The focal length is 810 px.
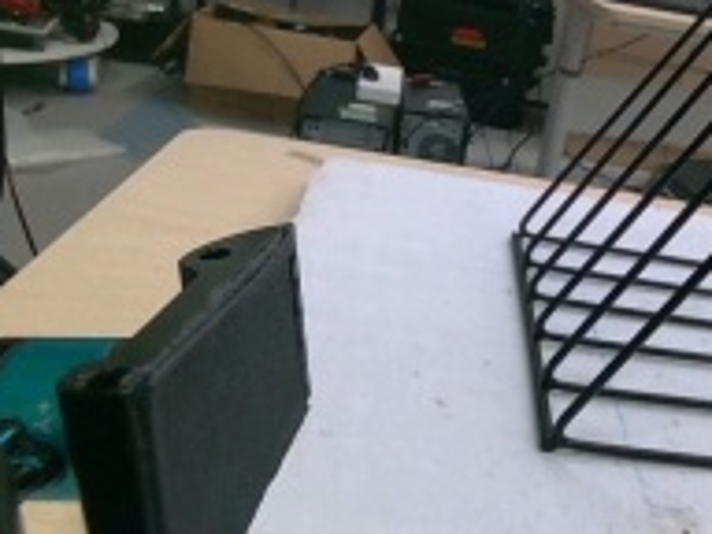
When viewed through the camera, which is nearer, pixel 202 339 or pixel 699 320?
pixel 202 339

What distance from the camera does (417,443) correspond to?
0.24m

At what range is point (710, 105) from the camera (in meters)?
1.92

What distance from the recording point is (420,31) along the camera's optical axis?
9.295ft

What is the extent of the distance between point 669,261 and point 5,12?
255.6cm

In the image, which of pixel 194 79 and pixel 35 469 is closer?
pixel 35 469

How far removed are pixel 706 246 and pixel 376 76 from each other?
140.4 centimetres

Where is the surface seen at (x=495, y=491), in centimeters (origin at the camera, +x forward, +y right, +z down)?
(21.9, 3.8, 6.1)

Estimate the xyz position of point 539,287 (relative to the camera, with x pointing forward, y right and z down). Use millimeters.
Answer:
(336, 78, 9)

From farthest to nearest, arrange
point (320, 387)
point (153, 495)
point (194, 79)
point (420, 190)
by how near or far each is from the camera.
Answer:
point (194, 79)
point (420, 190)
point (320, 387)
point (153, 495)

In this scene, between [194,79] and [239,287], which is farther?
[194,79]

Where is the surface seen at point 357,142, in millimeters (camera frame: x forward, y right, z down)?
(1551, 9, -237)

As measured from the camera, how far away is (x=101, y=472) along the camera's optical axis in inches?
2.75

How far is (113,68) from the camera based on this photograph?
9.691 ft

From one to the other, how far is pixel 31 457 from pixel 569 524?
6.46 inches

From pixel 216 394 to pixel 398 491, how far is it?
146mm

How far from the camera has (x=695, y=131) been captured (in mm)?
1959

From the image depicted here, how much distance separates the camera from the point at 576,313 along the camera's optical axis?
0.32 meters

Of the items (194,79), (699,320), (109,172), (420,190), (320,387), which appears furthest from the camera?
(194,79)

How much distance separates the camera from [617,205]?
0.43 metres

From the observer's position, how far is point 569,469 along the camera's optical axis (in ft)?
0.75

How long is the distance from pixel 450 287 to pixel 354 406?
92mm

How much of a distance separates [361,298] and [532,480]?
0.11 m
